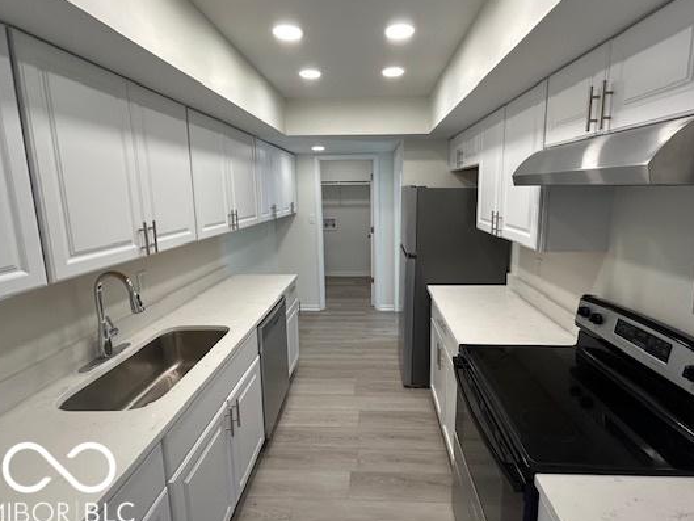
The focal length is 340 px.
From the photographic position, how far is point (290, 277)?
3022 mm

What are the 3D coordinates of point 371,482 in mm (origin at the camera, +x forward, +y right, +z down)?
(2070, 156, 1288)

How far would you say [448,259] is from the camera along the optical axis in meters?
2.67

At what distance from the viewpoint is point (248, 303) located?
2372 millimetres

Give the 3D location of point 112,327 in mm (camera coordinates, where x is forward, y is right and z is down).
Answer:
(1629, -1057, 297)

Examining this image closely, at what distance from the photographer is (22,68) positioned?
102cm

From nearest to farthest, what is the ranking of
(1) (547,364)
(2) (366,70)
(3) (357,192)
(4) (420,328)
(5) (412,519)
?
(1) (547,364), (5) (412,519), (2) (366,70), (4) (420,328), (3) (357,192)

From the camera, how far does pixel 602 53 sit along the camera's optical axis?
108cm

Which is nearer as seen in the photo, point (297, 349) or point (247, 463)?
point (247, 463)

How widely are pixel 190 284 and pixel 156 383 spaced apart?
2.74ft

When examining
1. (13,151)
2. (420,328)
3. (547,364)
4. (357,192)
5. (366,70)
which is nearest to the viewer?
(13,151)

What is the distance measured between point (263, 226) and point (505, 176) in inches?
122

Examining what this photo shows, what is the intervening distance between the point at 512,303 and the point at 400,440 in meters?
1.19

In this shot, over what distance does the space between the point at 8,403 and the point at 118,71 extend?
1282 mm

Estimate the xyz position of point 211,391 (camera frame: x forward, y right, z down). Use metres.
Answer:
(1.52, -0.57, 0.55)

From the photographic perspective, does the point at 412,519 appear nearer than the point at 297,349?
Yes

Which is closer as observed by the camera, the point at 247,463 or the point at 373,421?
the point at 247,463

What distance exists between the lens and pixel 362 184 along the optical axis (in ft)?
20.5

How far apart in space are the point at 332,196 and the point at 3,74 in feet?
18.5

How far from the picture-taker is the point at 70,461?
101cm

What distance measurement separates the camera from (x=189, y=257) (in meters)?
2.57

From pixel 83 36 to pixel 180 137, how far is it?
797 mm

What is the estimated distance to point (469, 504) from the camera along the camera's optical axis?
1460 millimetres
